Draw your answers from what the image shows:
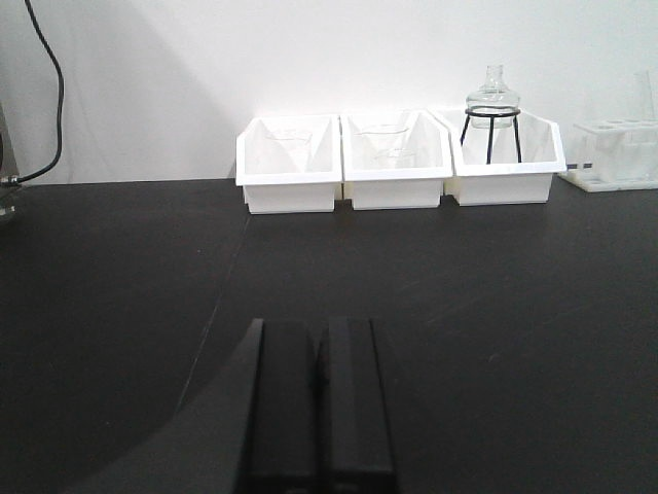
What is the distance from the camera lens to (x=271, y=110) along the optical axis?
35.62 inches

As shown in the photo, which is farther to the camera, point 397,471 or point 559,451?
point 559,451

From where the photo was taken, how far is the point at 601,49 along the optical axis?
86.6 centimetres

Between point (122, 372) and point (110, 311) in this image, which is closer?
point (122, 372)

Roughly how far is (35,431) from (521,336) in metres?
0.383

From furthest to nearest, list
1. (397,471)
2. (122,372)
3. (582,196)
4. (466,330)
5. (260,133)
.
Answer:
(260,133) → (582,196) → (466,330) → (122,372) → (397,471)

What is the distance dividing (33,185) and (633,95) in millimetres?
1091

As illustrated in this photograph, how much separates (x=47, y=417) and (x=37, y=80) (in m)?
0.697

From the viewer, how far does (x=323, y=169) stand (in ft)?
2.587

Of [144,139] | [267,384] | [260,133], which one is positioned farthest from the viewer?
[144,139]

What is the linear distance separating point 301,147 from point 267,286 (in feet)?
1.288

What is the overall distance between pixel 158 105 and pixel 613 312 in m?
0.756

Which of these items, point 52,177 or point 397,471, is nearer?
point 397,471

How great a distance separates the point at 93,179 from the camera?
0.948 m

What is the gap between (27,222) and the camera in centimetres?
76.5

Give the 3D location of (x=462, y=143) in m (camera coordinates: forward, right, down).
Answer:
(0.811, 0.228, -0.131)

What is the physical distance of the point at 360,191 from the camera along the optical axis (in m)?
0.737

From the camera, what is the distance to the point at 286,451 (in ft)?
0.255

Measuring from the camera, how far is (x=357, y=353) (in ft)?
0.328

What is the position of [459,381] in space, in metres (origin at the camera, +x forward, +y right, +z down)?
(0.387, 0.106, 0.117)

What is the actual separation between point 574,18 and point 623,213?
0.361 m

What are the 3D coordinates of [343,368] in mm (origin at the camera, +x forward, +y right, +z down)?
(95, 5, 27)

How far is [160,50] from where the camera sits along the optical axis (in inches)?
33.93
